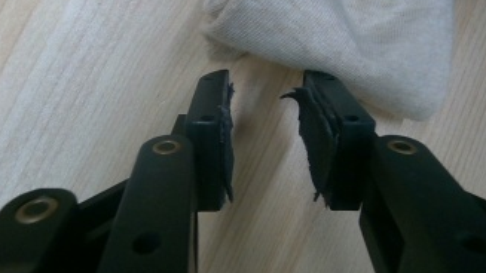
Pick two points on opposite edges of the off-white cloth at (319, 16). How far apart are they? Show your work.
Physical size ~ 8.3 cm
Edges: (206, 6), (451, 29)
Apparent size = sqrt((451 - 206)**2 + (29 - 6)**2) = 246 px
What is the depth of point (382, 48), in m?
0.10
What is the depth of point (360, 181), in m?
0.08
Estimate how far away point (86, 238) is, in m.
0.06
